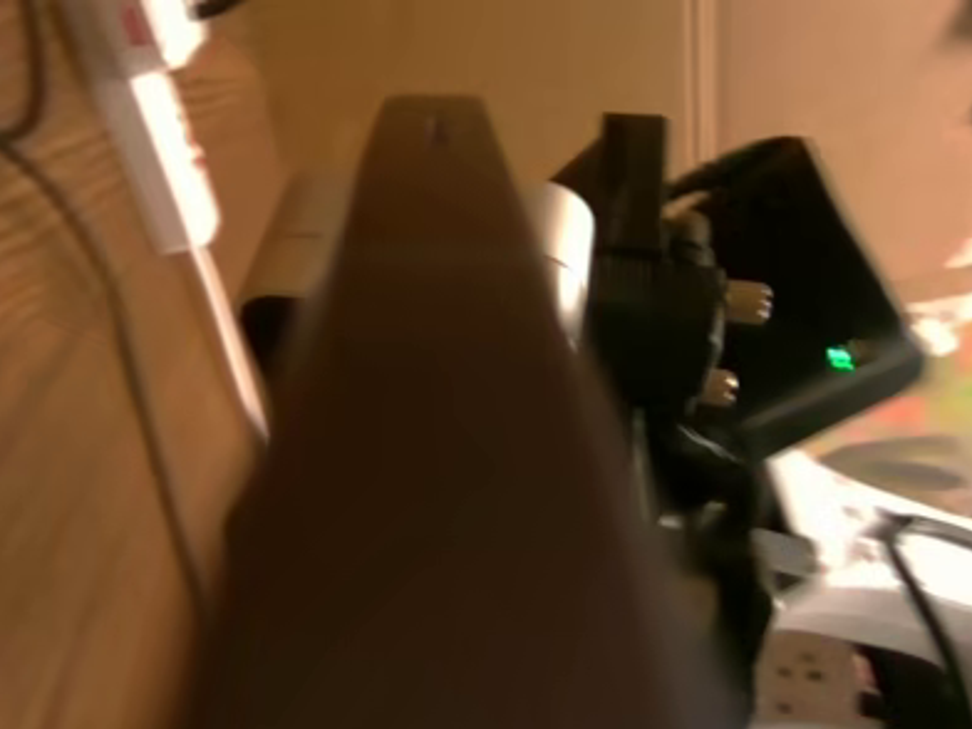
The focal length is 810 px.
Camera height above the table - 19.9 cm.
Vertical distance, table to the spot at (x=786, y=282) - 26.0 cm.
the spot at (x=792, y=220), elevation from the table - 26.3 cm.
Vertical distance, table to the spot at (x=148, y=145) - 1.7 cm.
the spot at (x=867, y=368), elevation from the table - 27.8 cm.
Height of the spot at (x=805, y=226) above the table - 26.5 cm.
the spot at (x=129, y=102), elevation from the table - 1.7 cm.
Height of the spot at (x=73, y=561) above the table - 0.0 cm.
